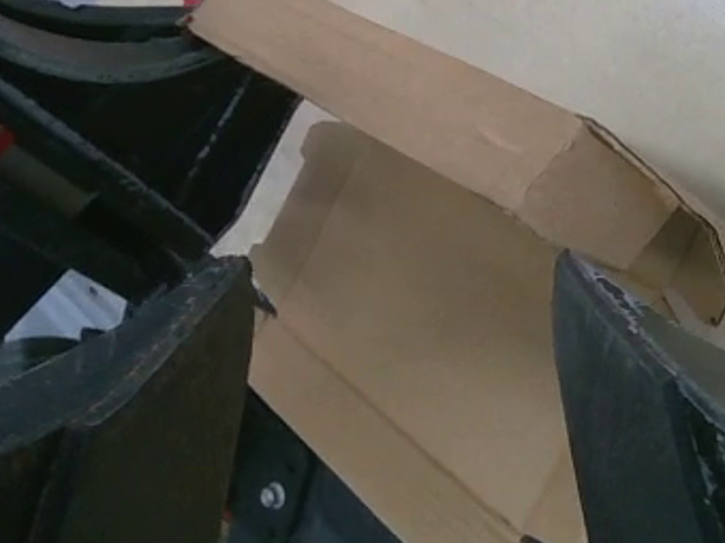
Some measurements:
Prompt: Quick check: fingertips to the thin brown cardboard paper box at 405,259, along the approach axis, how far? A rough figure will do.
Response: approximately 78 mm

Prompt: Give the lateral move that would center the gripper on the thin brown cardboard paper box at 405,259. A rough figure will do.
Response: 1 mm to the right

